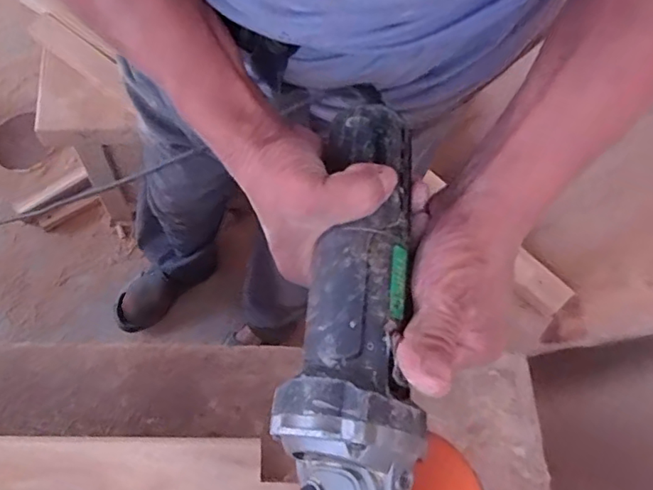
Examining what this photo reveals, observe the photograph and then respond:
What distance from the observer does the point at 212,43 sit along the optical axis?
32.5 centimetres

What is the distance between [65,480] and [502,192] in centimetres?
35.2

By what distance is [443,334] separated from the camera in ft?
0.948

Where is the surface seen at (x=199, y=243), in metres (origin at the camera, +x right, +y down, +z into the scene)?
(-0.263, -0.003, 1.055)

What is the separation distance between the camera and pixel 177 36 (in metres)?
0.313

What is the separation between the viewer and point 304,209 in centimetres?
29.7

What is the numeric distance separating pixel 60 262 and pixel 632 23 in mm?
1224

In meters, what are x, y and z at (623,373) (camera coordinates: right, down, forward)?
(0.448, 0.202, 0.933)

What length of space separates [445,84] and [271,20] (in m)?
0.185

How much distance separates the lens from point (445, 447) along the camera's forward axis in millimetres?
315

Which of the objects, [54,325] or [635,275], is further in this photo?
[54,325]

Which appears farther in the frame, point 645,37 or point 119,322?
point 119,322

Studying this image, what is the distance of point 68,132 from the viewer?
32.69 inches

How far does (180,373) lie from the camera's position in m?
0.523

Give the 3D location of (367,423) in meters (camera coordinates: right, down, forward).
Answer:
(0.017, 0.085, 0.260)

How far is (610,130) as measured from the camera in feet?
1.070

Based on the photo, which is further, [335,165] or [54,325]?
[54,325]

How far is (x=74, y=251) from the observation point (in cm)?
123.8

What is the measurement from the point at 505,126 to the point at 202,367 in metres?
0.354

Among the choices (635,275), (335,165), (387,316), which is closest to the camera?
(387,316)

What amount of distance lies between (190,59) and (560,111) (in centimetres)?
21.3

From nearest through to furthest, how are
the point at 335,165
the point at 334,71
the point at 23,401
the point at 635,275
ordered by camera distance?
the point at 335,165 < the point at 334,71 < the point at 23,401 < the point at 635,275

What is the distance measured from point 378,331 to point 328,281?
1.56 inches
